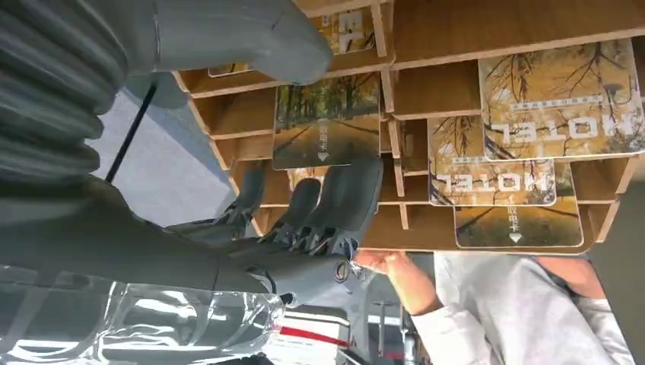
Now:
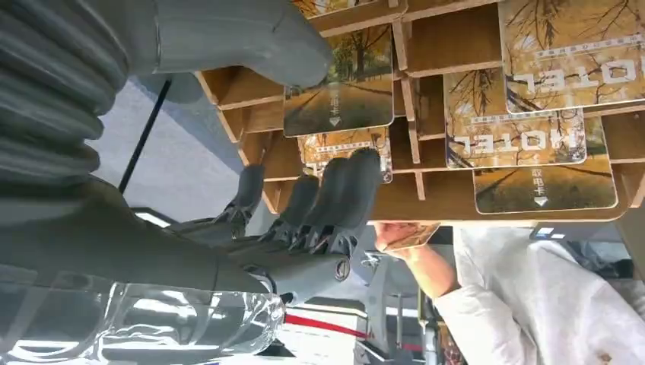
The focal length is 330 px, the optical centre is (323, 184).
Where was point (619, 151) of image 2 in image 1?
[585, 193]
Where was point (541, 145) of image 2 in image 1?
[515, 187]
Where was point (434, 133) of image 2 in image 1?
[418, 170]
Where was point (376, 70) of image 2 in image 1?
[364, 109]
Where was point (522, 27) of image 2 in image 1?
[500, 80]
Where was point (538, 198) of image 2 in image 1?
[513, 234]
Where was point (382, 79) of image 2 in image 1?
[370, 118]
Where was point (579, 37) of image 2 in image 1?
[550, 93]
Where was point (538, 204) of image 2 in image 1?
[513, 240]
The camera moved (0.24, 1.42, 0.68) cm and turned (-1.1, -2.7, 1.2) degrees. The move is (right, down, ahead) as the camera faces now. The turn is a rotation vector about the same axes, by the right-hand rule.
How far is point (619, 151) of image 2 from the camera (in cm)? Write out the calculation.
In image 1: (585, 193)
Lens distortion: small
Without the rotation = (585, 193) rotated by (1.1, 2.7, -1.2) degrees = (611, 181)
Parallax in y = 181 − 151 = 30 px
Pixels from centre = 181 − 184 = -3 px
Depth = (focal length × move down − pixels from centre × move ahead) / parallax = (330 × 1.42 − (-3) × 0.68) / 30 = (468.6 − (-2.04)) / 30 = 470.64 / 30 = 15.7 cm
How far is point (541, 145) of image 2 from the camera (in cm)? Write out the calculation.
In image 1: (515, 187)
Lens distortion: small
Without the rotation = (515, 187) rotated by (1.1, 2.7, -1.2) degrees = (536, 176)
Parallax in y = 176 − 145 = 31 px
Pixels from centre = 176 − 184 = -8 px
Depth = (focal length × move down − pixels from centre × move ahead) / parallax = (330 × 1.42 − (-8) × 0.68) / 31 = (468.6 − (-5.44)) / 31 = 474.04 / 31 = 15.3 cm
